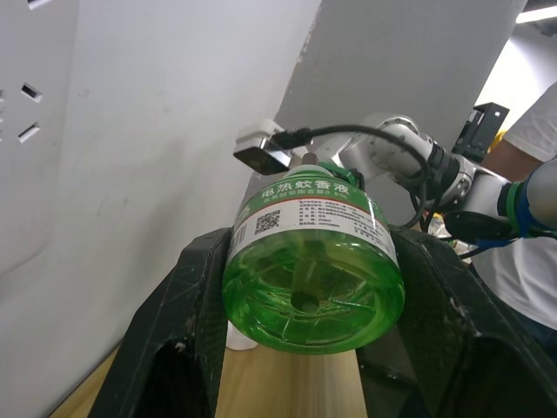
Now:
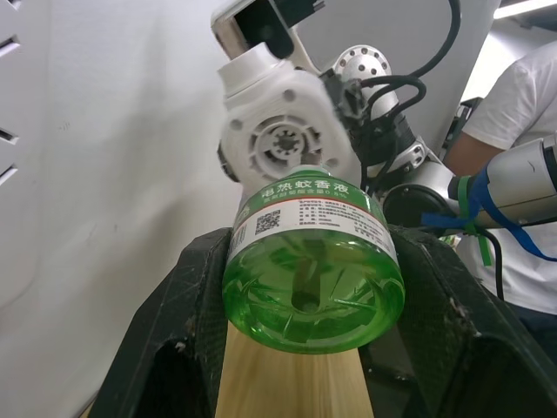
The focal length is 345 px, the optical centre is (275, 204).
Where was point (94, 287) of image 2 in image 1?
[101, 260]
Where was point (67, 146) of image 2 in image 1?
[85, 114]
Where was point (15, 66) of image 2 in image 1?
[44, 24]
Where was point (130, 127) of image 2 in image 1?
[146, 102]
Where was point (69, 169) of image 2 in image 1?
[85, 138]
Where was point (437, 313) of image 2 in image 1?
on the gripper
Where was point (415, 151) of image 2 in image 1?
moved
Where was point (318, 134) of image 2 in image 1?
moved
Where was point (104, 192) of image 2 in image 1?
[117, 164]
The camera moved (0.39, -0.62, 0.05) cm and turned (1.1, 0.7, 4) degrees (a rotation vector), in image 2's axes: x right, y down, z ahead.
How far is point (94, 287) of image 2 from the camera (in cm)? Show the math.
In image 1: (101, 260)
Lens distortion: small
Without the rotation = (101, 260) rotated by (-1.1, -0.7, -4) degrees = (100, 279)
Parallax in y = 279 - 287 = -8 px, too small to triangulate
Depth by eye ≈ 25.2 cm
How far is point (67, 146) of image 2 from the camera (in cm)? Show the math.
In image 1: (85, 114)
Lens distortion: small
Without the rotation = (85, 114) rotated by (-1.1, -0.7, -4) degrees = (75, 134)
Parallax in y = 134 - 146 = -12 px
Pixels from centre = 134 - 204 = -70 px
Depth = (focal length * move down - pixels from centre * move ahead) / parallax = (345 * (-0.62) - (-70) * 0.05) / (-12) = (-213.9 - (-3.5)) / (-12) = -210.4 / (-12) = 17.5 cm
